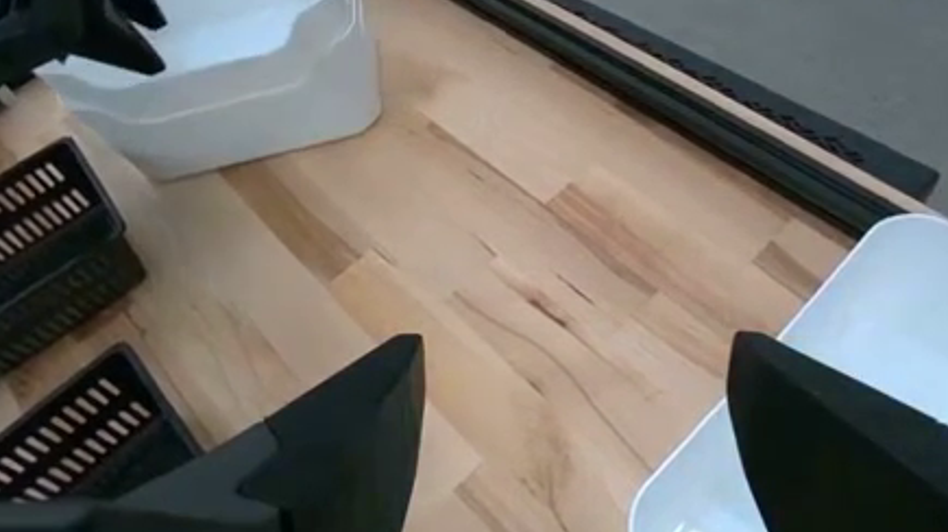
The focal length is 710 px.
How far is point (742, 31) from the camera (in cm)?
166.1
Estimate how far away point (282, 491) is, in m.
0.06
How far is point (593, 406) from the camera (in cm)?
36.1
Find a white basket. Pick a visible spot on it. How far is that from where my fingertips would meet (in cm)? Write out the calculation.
Where the fingertips would meet: at (593, 364), depth ≈ 10.9 cm
White basket: at (266, 88), depth ≈ 43.1 cm
Forward = object depth − fingertip depth = 43.1 − 10.9 = 32.2 cm
Right of the fingertips ≈ -16.7 cm
Down from the fingertips ≈ -11.3 cm
Total distance = √(forward² + right² + down²) = √(32.2² + (-16.7)² + (-11.3)²) = 38.0 cm
